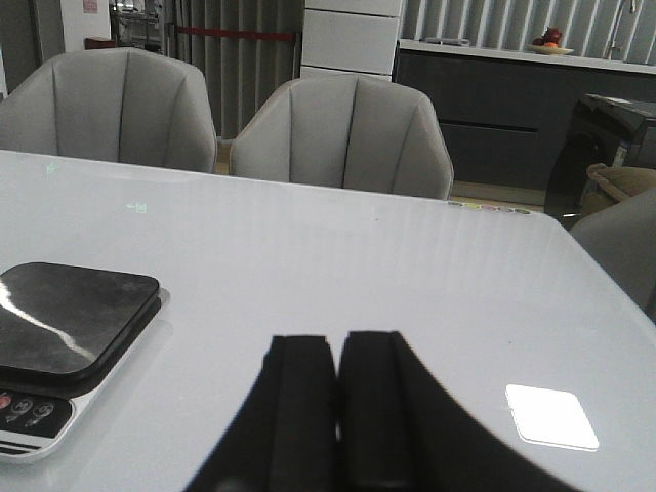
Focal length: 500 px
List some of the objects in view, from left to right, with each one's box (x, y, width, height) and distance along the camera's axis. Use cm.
1. gray upholstered chair: [0, 48, 216, 124]; 118.7 cm
2. black digital kitchen scale: [0, 262, 161, 200]; 37.9 cm
3. gray upholstered chair: [231, 75, 222, 124]; 117.6 cm
4. gray upholstered chair: [571, 189, 85, 132]; 74.1 cm

